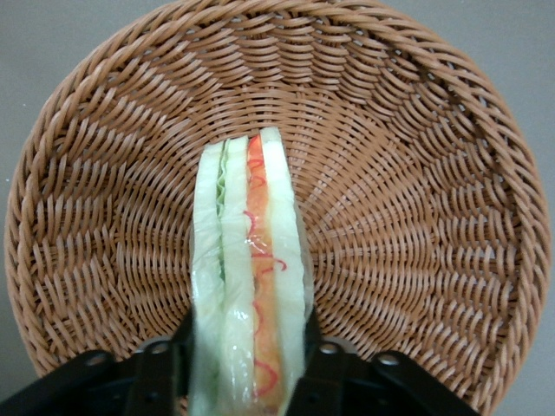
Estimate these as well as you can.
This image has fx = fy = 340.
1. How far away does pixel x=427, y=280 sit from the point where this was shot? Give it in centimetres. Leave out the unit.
22.4
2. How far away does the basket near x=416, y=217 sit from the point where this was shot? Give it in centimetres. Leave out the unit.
21.6
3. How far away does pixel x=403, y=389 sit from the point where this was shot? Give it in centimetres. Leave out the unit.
9.4
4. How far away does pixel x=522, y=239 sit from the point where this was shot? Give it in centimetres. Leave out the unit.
17.4
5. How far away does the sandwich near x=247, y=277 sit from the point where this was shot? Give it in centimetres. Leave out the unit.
14.2
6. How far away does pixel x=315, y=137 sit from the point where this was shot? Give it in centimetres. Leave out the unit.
21.0
